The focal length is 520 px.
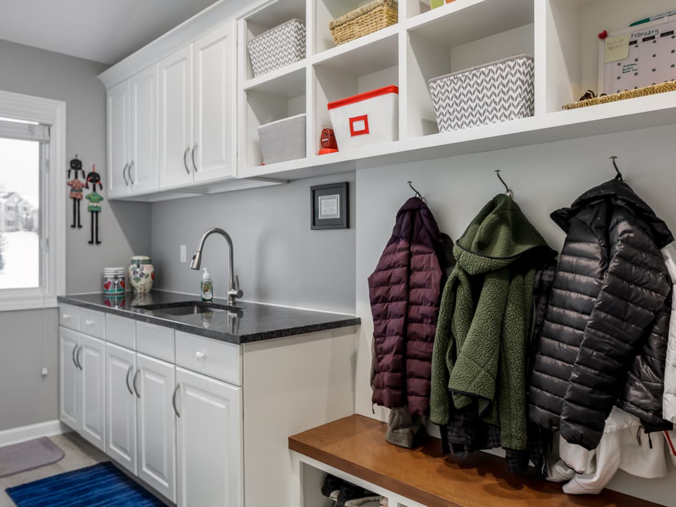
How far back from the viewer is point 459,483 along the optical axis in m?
1.59

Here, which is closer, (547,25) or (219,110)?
(547,25)

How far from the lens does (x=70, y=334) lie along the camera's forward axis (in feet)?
10.5

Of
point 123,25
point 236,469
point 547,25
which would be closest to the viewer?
point 547,25

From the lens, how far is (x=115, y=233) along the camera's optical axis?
363 cm

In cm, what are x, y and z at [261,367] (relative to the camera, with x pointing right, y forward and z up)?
(-28, 190, -42)

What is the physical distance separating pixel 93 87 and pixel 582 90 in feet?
10.4

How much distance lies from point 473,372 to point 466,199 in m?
0.65

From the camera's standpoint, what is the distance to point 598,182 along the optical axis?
155cm

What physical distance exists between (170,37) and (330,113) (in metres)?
1.32

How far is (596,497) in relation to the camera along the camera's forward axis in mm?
1496

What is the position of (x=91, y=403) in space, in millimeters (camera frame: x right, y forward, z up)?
(-1399, 2923, -853)

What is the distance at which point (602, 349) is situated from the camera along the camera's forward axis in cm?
132

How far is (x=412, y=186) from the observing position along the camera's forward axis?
2045 mm

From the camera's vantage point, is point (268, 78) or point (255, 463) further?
point (268, 78)

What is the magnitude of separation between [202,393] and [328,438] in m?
0.52

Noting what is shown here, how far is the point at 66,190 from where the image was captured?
3.38 meters

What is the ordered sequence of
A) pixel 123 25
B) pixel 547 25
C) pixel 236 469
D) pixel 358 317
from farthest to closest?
pixel 123 25 → pixel 358 317 → pixel 236 469 → pixel 547 25

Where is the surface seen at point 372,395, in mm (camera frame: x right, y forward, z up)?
(134, 2017, -553)

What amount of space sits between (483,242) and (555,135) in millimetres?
375

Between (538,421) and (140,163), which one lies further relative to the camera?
(140,163)

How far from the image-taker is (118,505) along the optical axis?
2400mm

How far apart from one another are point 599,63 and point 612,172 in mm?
325
